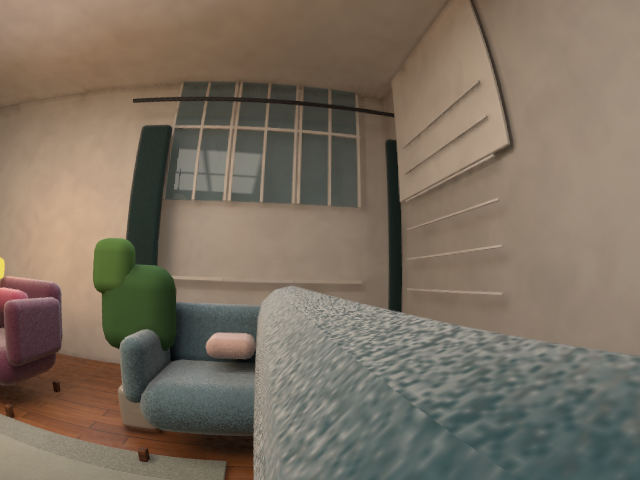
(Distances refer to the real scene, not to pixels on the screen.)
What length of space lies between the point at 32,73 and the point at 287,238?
12.290ft

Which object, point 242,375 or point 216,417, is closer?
point 216,417

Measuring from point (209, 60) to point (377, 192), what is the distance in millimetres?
2335

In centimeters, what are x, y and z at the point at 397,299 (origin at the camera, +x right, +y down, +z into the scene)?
(76.7, 58.9, 304.7)

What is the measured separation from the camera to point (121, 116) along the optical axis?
302.6 cm

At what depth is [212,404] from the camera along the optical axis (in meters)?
1.29

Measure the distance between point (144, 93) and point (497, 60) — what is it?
361.6 cm

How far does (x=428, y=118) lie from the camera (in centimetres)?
245.5

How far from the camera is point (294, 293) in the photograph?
669 millimetres

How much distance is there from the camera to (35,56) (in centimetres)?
202.7

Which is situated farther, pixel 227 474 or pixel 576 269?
pixel 227 474

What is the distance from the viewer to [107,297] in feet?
5.09

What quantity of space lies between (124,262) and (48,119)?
314.1cm

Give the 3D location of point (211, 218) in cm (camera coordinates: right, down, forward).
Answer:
(-110.8, -22.0, 311.3)

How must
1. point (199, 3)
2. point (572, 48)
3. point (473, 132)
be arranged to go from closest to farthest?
1. point (572, 48)
2. point (473, 132)
3. point (199, 3)

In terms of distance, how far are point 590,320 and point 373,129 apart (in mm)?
3101

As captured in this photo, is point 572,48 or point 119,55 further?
point 119,55

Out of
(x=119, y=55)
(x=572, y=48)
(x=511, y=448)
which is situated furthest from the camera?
(x=119, y=55)

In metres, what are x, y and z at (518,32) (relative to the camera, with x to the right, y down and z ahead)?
(1.197, -1.252, 1.365)

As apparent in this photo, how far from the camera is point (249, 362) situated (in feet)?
6.17

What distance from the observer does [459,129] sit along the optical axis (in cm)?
202.0

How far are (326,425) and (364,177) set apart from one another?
3484 mm

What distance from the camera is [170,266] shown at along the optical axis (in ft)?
9.77
